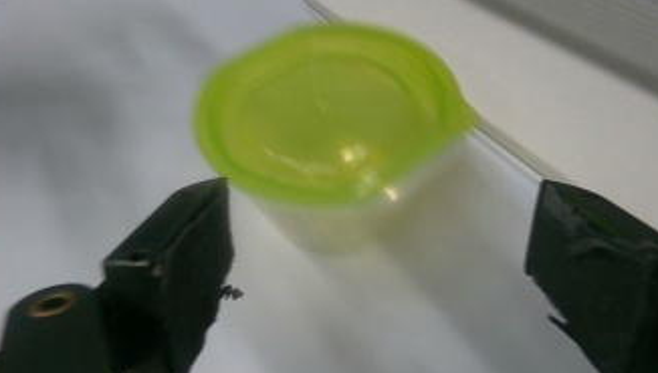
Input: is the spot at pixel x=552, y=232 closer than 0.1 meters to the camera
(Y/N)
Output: Y
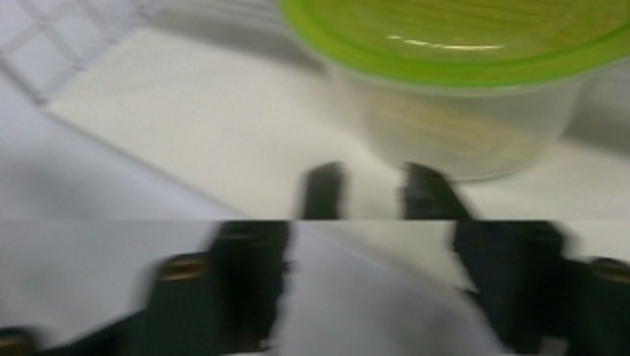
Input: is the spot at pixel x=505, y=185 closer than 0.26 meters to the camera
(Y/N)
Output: Y
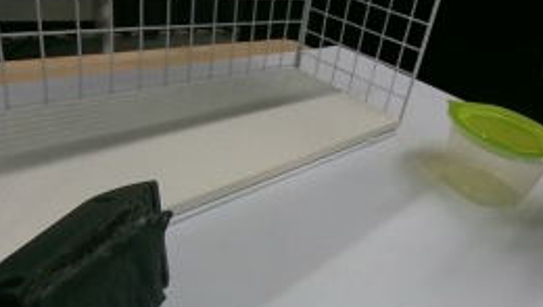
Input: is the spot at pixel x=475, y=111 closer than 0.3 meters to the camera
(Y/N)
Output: N
